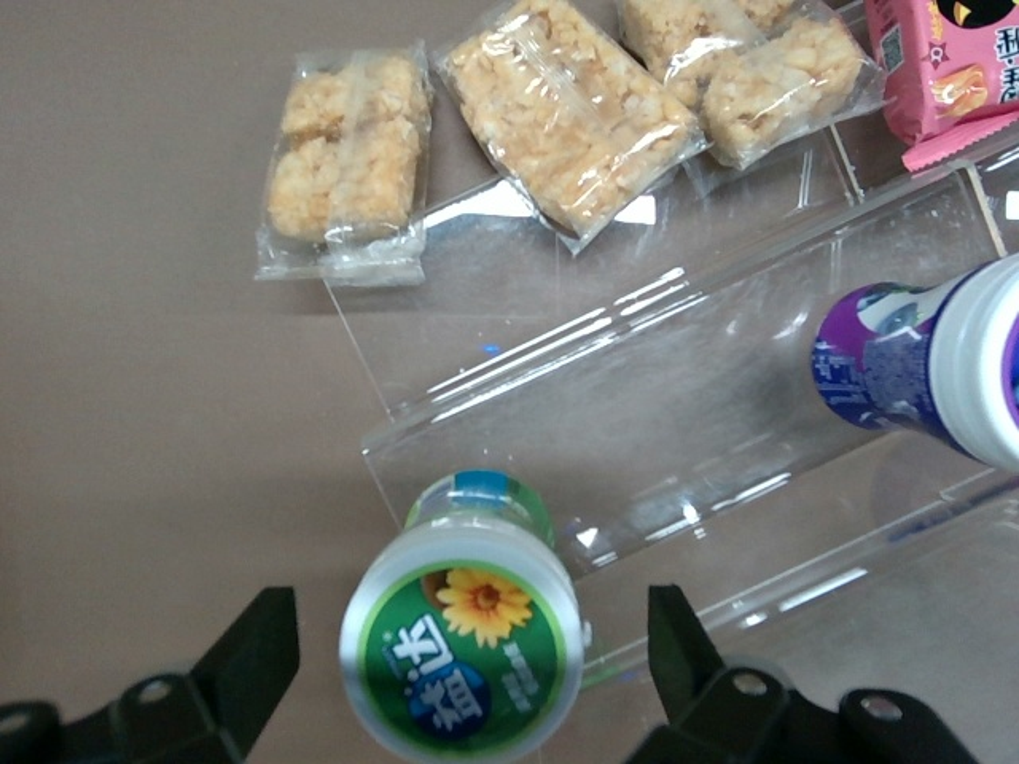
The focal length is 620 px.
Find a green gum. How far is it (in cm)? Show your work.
Position in the image: (462, 642)
Edge pixels: (344, 618), (580, 618)
Size in the image = 580 - 344 = 236 px
Actual size ≈ 5.2 cm
Distance = focal length * actual size / size in the image = 620 * 5.2 / 236 = 13.7 cm
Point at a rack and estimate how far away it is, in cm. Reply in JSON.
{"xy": [669, 414], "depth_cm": 30.0}
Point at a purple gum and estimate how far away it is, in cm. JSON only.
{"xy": [933, 362], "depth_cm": 14.6}
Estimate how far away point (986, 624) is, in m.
0.305
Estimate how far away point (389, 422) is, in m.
0.301
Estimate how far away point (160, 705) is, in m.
0.093
